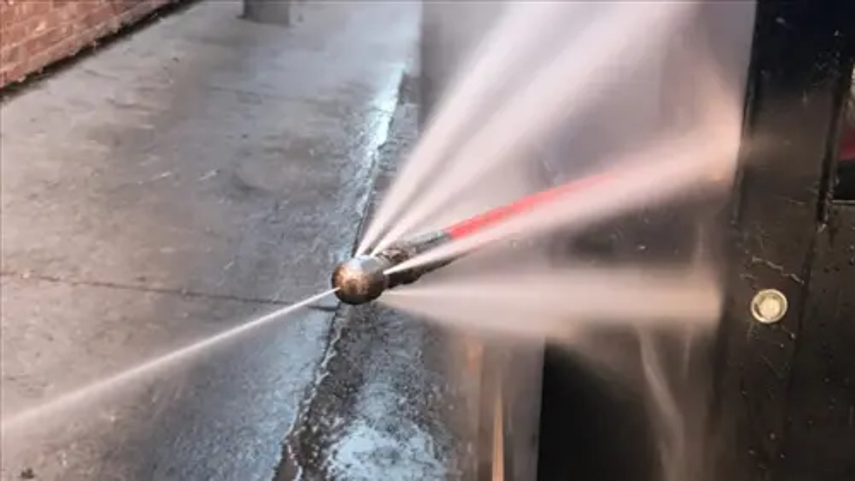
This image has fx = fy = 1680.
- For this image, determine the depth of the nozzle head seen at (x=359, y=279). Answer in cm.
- Roughly 142.4 cm
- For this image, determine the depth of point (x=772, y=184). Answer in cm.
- Roughly 134.2 cm
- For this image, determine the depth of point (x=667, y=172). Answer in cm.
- Roughly 139.2 cm
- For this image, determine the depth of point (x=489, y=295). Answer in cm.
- Roughly 170.9 cm
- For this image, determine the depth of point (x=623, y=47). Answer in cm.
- Roughly 137.1 cm
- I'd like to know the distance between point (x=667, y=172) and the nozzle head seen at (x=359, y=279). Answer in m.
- Roughly 0.273 m
